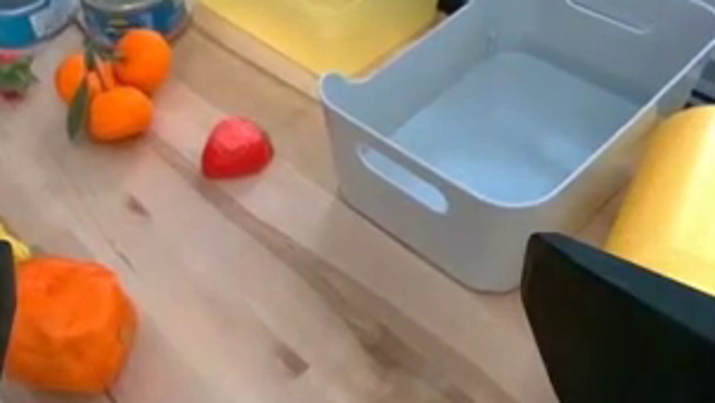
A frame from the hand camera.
[request] the depth at pixel <226, 226> (centimeters)? Number only.
[reply] 46
[request] Depth estimate for pixel <441, 8>, please. Answer in centimeters. Number only.
[reply] 58
[request] Give me the depth of pixel <349, 162>. Answer in centimeters. Number only.
[reply] 43
[request] Quick one: depth of pixel <491, 266> (centimeters)? Number only.
[reply] 41
[request] Estimate the depth separation of pixel <711, 254> relative to pixel <638, 361>. Answer in centimeters. Number only.
[reply] 26
[request] If I'm looking through this camera, how far away is pixel <469, 224> (centimeters)? Number only.
[reply] 39
[request] How much distance lies between pixel <638, 361> and pixel <491, 266>, point to point (centimeters)? Number only.
[reply] 32
